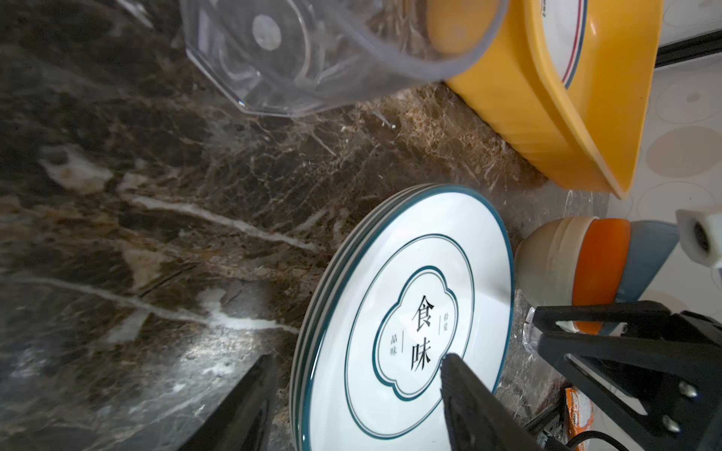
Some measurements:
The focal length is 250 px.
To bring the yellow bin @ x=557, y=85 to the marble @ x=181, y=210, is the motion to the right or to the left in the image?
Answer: left
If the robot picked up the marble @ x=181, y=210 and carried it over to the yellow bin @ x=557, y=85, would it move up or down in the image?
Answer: up
